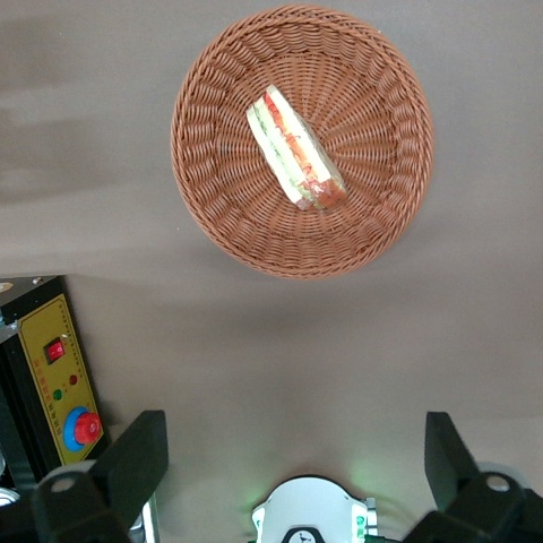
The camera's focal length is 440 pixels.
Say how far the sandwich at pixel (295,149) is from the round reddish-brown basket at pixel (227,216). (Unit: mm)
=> 146 mm
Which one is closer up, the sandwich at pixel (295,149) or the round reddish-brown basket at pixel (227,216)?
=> The sandwich
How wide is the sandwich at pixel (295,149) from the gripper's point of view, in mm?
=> 51 mm
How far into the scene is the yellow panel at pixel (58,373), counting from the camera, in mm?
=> 569 mm
